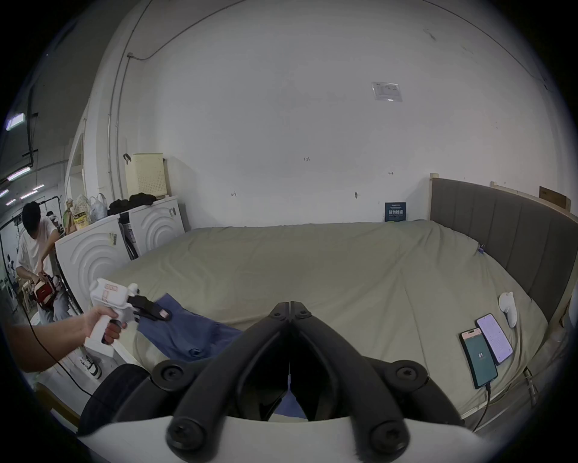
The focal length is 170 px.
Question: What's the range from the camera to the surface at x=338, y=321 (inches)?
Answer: 15.1 in

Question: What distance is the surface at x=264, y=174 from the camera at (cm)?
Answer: 127.5 cm

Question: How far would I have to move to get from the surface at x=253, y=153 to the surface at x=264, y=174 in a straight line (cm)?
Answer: 19.6 cm

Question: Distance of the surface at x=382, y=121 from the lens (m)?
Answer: 0.946 m

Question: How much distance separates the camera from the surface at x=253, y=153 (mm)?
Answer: 1237 mm

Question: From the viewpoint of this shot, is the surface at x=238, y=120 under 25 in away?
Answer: nope

